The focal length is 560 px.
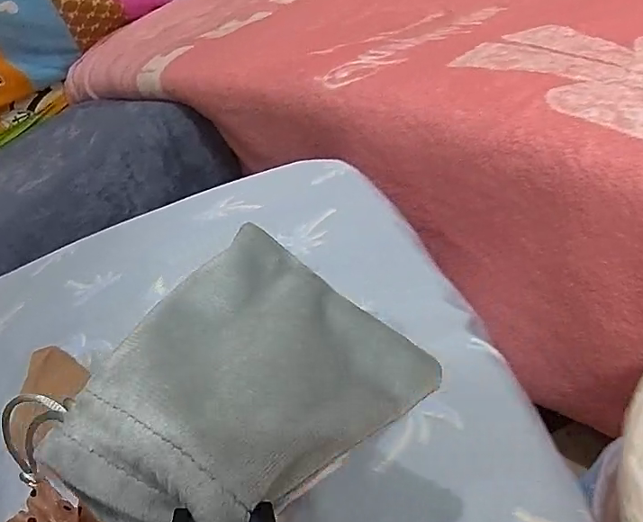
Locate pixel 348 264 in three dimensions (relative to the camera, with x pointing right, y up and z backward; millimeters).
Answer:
(17, -2, -344)

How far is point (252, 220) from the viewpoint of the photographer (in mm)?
416

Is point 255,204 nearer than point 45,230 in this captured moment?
Yes

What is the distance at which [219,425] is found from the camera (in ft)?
0.376

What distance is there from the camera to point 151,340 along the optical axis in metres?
0.137

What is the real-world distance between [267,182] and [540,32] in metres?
0.330

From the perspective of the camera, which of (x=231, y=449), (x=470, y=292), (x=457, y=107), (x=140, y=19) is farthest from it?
(x=140, y=19)

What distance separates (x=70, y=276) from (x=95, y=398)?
12.97 inches

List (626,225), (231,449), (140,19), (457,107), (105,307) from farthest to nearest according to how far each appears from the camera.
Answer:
(140,19) > (457,107) > (105,307) > (626,225) > (231,449)

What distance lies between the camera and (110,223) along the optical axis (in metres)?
0.699

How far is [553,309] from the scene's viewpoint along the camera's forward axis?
39.3 cm

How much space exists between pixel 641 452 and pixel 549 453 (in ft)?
0.150

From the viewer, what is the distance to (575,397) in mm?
398

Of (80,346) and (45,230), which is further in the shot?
(45,230)

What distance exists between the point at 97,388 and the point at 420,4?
2.308 feet

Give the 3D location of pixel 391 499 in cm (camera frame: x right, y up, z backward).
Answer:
(3.1, -9.5, -21.2)

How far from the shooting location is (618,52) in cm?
44.8

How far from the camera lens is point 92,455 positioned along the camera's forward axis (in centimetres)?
11.9

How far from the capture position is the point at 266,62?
0.597 metres

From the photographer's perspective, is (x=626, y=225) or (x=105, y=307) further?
(x=105, y=307)

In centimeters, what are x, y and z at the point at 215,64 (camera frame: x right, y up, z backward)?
(-12.1, 25.1, -66.4)

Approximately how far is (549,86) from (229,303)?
0.350 metres

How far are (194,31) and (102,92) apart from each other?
7.85 inches
